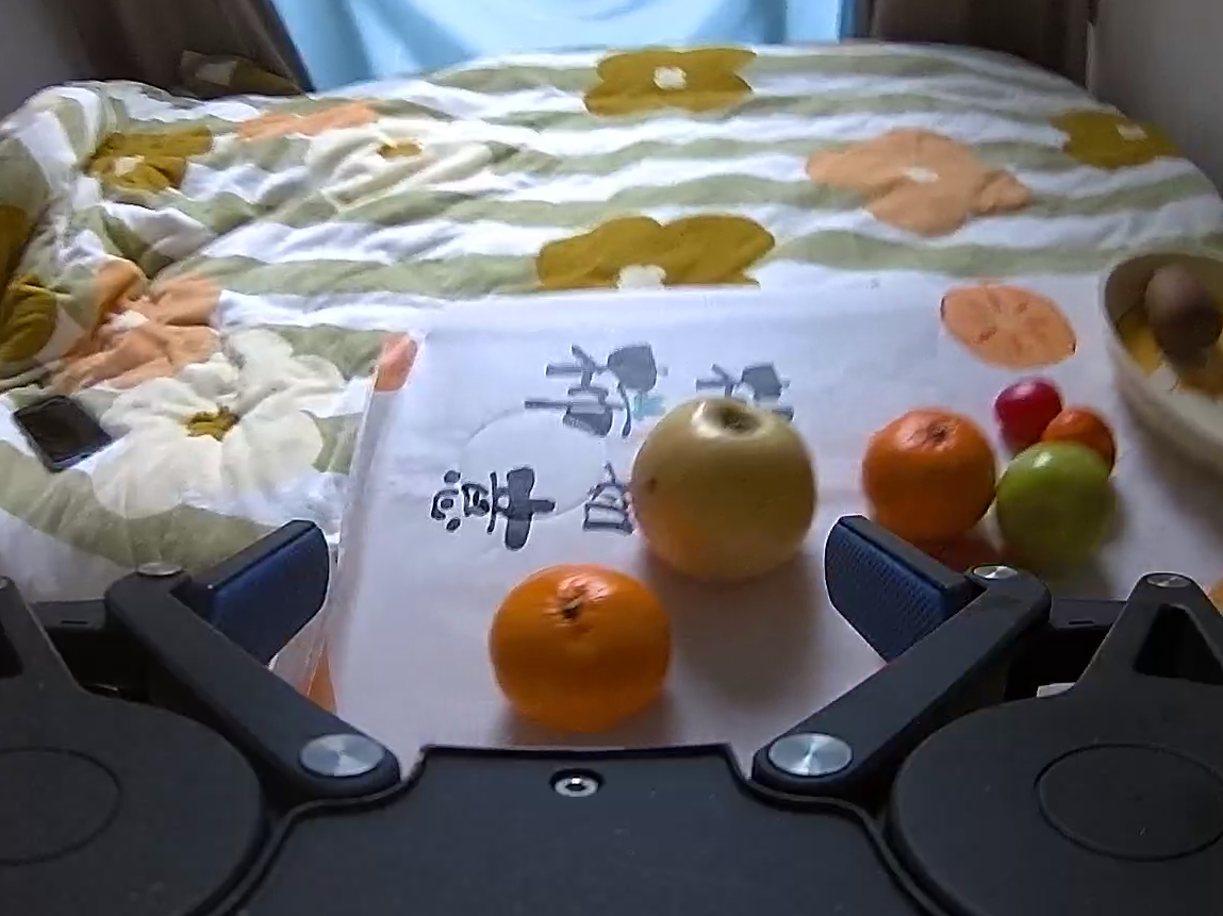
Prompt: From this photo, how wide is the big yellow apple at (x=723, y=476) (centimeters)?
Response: 7.2 cm

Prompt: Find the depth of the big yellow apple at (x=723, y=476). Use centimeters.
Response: 28.4 cm

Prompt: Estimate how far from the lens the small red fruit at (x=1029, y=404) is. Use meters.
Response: 0.336 m

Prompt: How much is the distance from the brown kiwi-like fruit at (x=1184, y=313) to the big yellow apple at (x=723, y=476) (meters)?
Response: 0.304 m

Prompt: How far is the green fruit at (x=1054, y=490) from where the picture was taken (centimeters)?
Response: 26.7 cm

